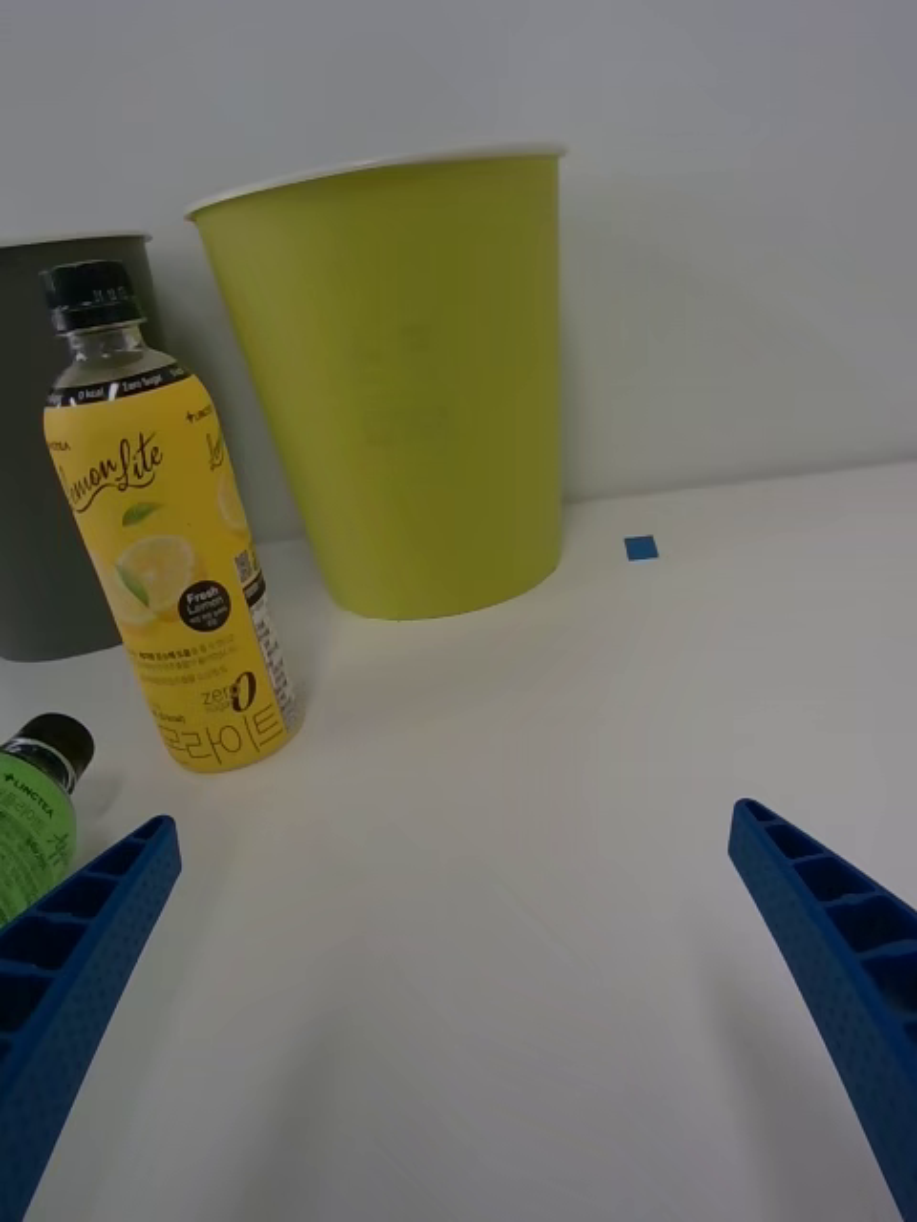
Tell me if the yellow lemon-drink bottle at (172, 543) would slide into a 10 centimeters opening without touching the sides. (yes/no)
=> Yes.
Of the light green bin at (411, 384) and the yellow lemon-drink bottle at (172, 543), which lies nearer to the camera? Reply in plain English.
=> Looking at the light green bin at (411, 384) and the yellow lemon-drink bottle at (172, 543), what sits nearer the lens is the yellow lemon-drink bottle.
longest dimension the yellow lemon-drink bottle at (172, 543)
Reply in plain English.
=> The longest visible dimension of the yellow lemon-drink bottle at (172, 543) is 20.7 centimeters.
